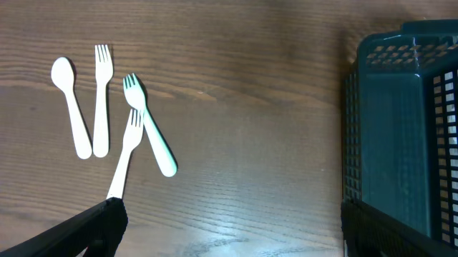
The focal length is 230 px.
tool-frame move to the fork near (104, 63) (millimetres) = left 189, up 8, forward 281
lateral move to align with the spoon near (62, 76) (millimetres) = left 254
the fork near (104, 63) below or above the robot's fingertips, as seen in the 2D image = above
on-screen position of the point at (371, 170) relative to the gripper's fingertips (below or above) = above
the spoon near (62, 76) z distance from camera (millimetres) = 348
